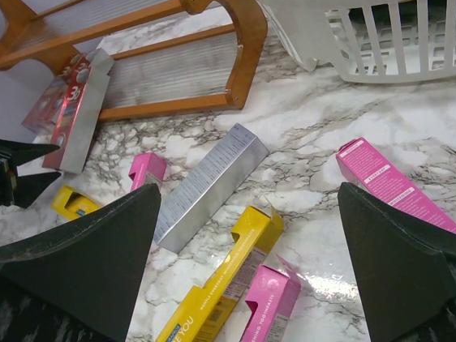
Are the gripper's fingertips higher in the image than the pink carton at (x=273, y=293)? yes
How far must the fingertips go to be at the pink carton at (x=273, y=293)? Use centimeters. 16.3 cm
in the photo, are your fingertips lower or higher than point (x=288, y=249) higher
